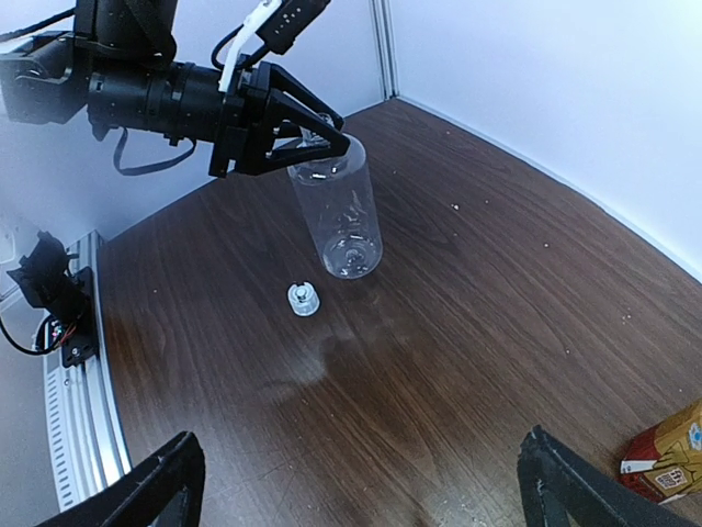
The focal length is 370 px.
1. From the wrist cam's point of view, where is the bottle relative to the gripper's aim, horizontally and vertically? Answer in a sentence.
It needs 2.3 cm to the left and 2.0 cm up.
2. After a 62 cm push forward along its pointing axis, is the end effector still shy of the bottle? Return a boolean.
False
